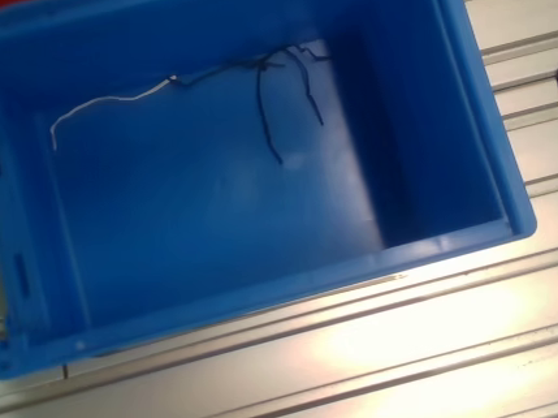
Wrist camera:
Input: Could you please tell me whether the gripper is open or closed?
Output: The gripper isn't clearly visible.
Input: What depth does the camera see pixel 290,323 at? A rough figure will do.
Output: about 17 inches
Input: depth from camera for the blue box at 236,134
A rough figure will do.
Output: about 18 inches
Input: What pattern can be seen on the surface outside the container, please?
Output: Long parallel grooves
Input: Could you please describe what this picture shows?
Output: A blue plastic bin sits on a pale, grooved metallic-looking surface, with thin dark and white wire-like strands lying inside it.
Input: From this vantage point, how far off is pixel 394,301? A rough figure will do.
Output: about 17 inches
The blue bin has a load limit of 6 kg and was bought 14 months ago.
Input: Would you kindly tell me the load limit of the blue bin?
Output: The load limit of the blue bin is 6 kg.
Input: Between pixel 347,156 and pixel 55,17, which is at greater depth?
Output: pixel 347,156
